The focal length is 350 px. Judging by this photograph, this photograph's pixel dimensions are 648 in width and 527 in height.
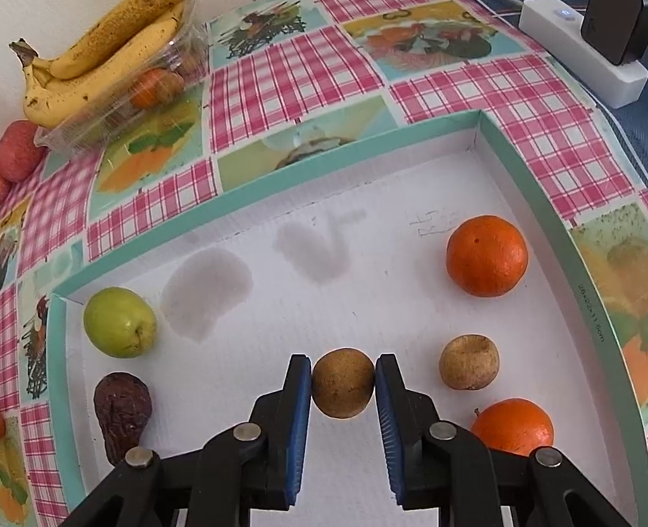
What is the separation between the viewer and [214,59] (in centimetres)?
29.3

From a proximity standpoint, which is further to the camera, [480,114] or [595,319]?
[480,114]

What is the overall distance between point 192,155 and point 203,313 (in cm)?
11.5

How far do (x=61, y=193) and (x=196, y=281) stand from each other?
0.216 meters

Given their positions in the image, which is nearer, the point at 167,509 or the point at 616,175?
the point at 167,509

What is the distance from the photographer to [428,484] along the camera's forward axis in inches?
2.45

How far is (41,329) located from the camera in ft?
0.732

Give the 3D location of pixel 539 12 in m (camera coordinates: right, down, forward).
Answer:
(0.168, -0.203, 0.189)

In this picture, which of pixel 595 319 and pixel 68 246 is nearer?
pixel 595 319

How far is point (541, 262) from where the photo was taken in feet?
0.487

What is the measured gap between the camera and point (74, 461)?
0.501 feet

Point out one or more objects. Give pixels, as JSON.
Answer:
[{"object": "clear plastic box", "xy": [122, 109]}]

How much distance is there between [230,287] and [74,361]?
13.1 cm

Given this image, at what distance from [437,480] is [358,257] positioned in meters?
0.123

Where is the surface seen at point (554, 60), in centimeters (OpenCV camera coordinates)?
(16.7, -15.1, 18.6)

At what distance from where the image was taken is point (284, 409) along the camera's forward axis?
8.5 cm

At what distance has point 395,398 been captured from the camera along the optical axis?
88 mm

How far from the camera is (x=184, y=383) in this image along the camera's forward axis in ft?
0.565
